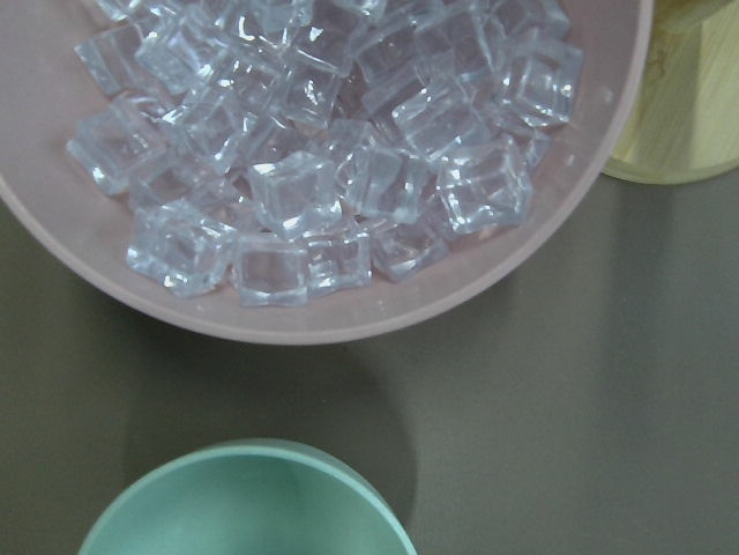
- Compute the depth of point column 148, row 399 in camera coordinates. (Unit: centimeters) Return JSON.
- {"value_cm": 24.9}
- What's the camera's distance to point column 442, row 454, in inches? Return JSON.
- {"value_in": 10.0}
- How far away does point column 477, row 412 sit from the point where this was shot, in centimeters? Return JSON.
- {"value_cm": 25.3}
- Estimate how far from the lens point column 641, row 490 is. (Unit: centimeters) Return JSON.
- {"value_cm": 25.6}
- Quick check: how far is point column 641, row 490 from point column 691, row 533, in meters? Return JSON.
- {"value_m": 0.033}
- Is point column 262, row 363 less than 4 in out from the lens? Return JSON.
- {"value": false}
